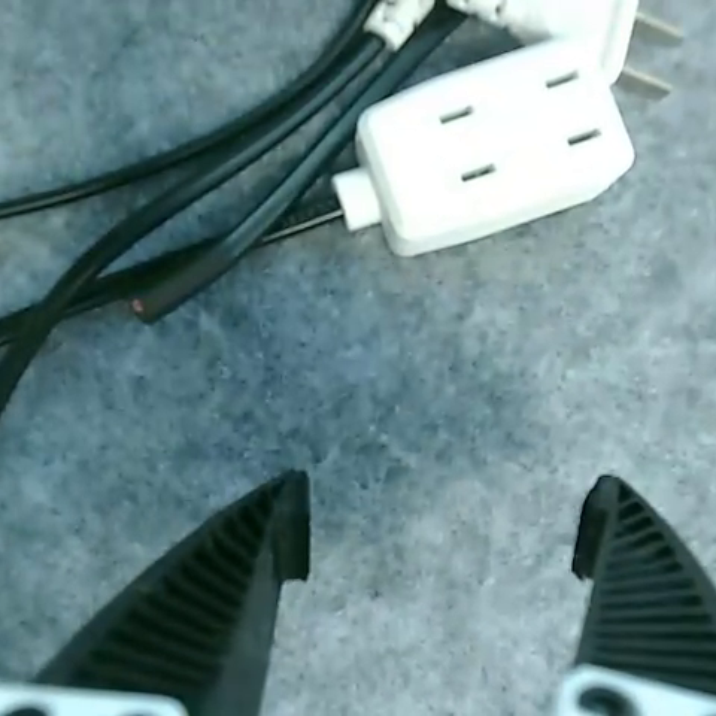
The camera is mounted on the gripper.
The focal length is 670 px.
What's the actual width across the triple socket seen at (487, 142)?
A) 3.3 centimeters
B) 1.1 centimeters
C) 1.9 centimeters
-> A) 3.3 centimeters
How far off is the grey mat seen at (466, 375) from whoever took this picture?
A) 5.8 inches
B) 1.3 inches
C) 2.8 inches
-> A) 5.8 inches
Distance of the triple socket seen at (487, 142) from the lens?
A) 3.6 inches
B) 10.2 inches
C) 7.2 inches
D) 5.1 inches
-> D) 5.1 inches
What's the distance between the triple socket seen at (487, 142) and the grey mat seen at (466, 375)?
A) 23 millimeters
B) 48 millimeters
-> B) 48 millimeters
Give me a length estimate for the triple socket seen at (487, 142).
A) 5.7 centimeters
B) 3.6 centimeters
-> A) 5.7 centimeters
